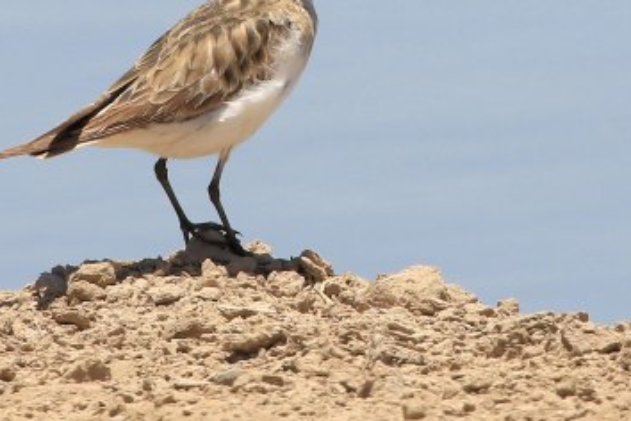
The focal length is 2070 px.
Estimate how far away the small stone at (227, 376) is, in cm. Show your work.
Endpoints: (210, 380), (244, 371)
Actual size ≈ 20.2 cm
Apparent size = sqrt((244 - 210)^2 + (380 - 371)^2) = 35 px
Distance from the camera = focal length * actual size / apparent size = 2070 * 20.2 / 35 = 1194.7 cm
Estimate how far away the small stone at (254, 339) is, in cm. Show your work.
Endpoints: (222, 348), (286, 334)
Actual size ≈ 39.0 cm
Apparent size = sqrt((286 - 222)^2 + (348 - 334)^2) = 66 px
Distance from the camera = focal length * actual size / apparent size = 2070 * 39.0 / 66 = 1223.2 cm
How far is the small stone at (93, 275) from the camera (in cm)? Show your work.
Endpoints: (70, 276), (116, 276)
Actual size ≈ 31.9 cm
Apparent size = 116 - 70 = 46 px
Distance from the camera = focal length * actual size / apparent size = 2070 * 31.9 / 46 = 1435.5 cm
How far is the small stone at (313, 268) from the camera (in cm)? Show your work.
Endpoints: (301, 251), (330, 277)
Actual size ≈ 27.7 cm
Apparent size = sqrt((330 - 301)^2 + (277 - 251)^2) = 39 px
Distance from the camera = focal length * actual size / apparent size = 2070 * 27.7 / 39 = 1470.2 cm
